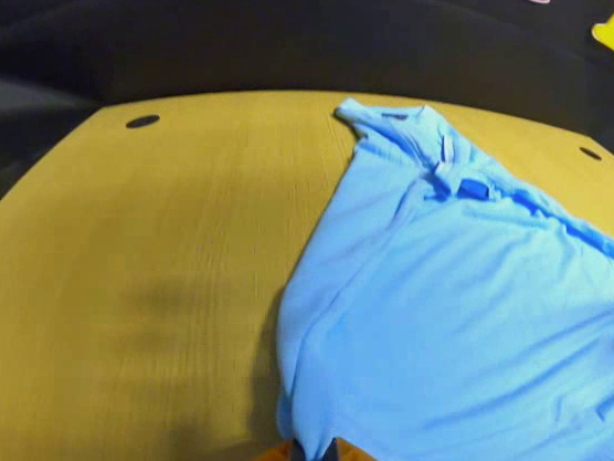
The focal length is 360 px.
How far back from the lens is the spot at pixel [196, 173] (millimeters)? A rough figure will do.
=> 365 mm
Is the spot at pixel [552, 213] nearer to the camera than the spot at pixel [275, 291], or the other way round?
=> The spot at pixel [275, 291]
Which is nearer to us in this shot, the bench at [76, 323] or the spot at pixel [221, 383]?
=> The spot at pixel [221, 383]
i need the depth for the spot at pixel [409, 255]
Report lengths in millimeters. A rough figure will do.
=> 256 mm
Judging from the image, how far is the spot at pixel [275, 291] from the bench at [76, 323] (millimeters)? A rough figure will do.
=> 147 mm
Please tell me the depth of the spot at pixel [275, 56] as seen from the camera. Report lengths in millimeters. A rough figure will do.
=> 534 mm
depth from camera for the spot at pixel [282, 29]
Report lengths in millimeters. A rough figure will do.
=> 483 mm
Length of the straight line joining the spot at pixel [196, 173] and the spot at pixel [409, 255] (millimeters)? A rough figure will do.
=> 242 mm
